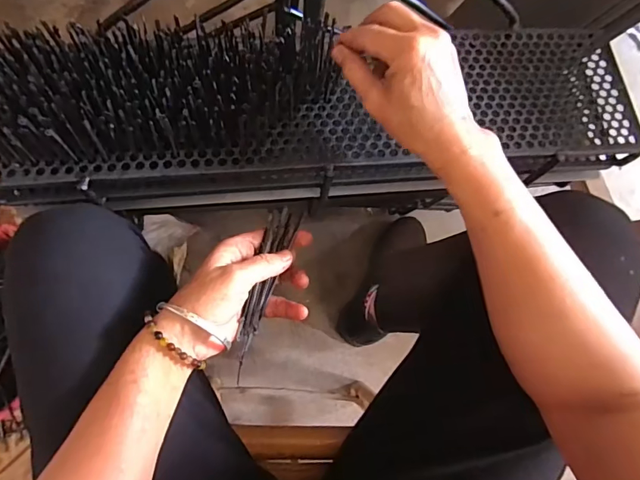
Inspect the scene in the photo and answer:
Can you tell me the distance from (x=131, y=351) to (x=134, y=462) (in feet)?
0.24

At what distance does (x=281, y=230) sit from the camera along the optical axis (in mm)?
381

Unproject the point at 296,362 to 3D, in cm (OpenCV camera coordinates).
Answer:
(-4.6, 22.2, 79.1)

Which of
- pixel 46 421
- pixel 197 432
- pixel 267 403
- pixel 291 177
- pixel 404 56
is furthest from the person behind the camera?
pixel 267 403

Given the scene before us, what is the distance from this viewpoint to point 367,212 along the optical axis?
2.653 feet

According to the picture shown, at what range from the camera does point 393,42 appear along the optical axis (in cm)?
30.1

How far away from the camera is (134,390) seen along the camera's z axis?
0.971 feet

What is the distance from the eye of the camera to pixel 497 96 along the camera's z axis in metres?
0.43

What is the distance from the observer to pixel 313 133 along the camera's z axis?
39.8 centimetres

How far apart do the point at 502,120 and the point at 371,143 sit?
132 mm

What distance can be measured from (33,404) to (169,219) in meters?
0.48

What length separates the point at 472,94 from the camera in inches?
16.96

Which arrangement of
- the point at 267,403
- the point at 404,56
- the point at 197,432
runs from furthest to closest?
the point at 267,403
the point at 197,432
the point at 404,56

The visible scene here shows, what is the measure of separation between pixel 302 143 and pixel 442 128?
5.30 inches

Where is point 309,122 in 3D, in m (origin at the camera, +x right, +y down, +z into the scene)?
(-0.011, -0.109, 0.400)

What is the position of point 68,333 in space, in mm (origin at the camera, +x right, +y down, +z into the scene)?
(-189, 70, 313)

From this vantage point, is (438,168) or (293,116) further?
(293,116)

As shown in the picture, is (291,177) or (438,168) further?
(291,177)

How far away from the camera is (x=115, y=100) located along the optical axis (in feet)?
1.09

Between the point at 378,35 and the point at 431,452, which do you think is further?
the point at 431,452

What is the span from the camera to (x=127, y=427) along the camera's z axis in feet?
0.96

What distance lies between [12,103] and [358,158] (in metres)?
0.29

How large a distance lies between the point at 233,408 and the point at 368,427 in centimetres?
37.0
